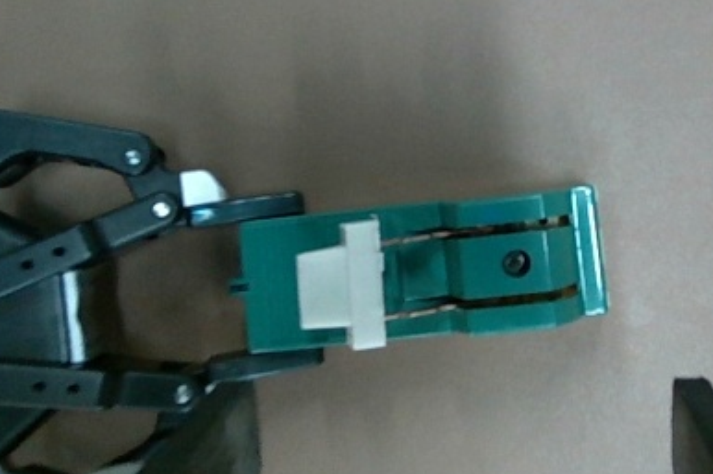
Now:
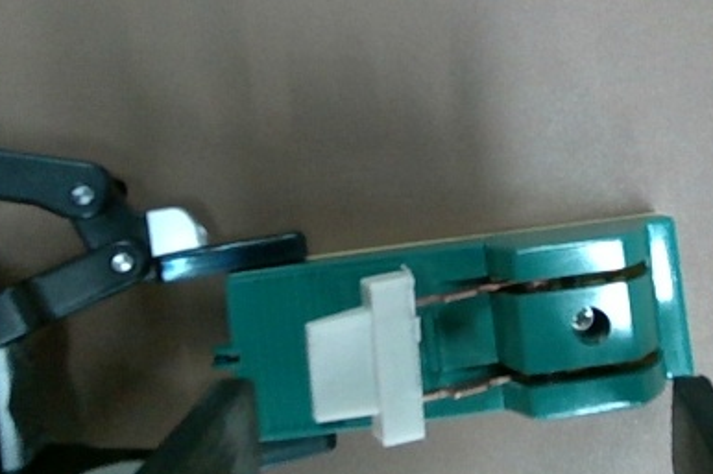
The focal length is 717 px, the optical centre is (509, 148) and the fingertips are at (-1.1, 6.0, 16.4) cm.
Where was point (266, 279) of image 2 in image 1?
[271, 226]
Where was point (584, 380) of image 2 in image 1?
[511, 306]
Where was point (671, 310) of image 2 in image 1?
[590, 258]
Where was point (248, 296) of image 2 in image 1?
[256, 238]
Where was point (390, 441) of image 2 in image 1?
[358, 347]
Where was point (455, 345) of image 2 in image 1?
[415, 281]
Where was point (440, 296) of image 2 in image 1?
[400, 238]
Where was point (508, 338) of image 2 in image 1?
[454, 274]
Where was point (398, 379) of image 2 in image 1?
[365, 299]
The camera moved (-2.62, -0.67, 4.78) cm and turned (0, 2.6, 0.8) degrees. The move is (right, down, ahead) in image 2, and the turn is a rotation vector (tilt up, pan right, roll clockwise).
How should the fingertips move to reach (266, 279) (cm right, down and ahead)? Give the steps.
In image 1: (271, 226)
Lens distortion: small
Without the rotation = (271, 226) rotated by (0, -2.6, -0.8) degrees = (235, 231)
Parallax in y = 231 − 279 = -48 px
Pixels from centre = 231 − 148 = 83 px
Depth = (focal length × move down − pixels from centre × move ahead) / parallax = (717 × (-0.67) − 83 × 4.78) / (-48) = (-480.39 − 396.74) / (-48) = -877.13 / (-48) = 18.3 cm
Right of the camera = (x − centre x) × depth / focal length = (266 − 509) × 18.3 / 717 = -6.2 cm
Down from the camera = (y − centre y) × depth / focal length = (279 − 148) × 18.3 / 717 = 3.3 cm
Offset = (right, down, depth) − fingertips = (-6.2, 3.3, 18.3) − (-1.1, 6.0, 16.4) = (-5.1, -2.7, 1.9) cm
Between the fingers? no
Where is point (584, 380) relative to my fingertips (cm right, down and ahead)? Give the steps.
In image 1: (511, 306)
Lens distortion: small
Without the rotation = (511, 306) rotated by (0, -2.6, -0.8) degrees = (481, 306)
Parallax in x = 481 − 584 = -103 px
Pixels from centre = 481 − 509 = -28 px
Depth = (focal length × move right − pixels from centre × move ahead) / parallax = (717 × (-2.62) − (-28) × 4.78) / (-103) = (-1878.54 − (-133.84)) / (-103) = -1744.7 / (-103) = 16.9 cm
Right of the camera = (x − centre x) × depth / focal length = (584 − 509) × 16.9 / 717 = 1.8 cm
Down from the camera = (y − centre y) × depth / focal length = (380 − 148) × 16.9 / 717 = 5.5 cm
Offset = (right, down, depth) − fingertips = (1.8, 5.5, 16.9) − (-1.1, 6.0, 16.4) = (2.9, -0.5, 0.5) cm
Between the fingers? maybe
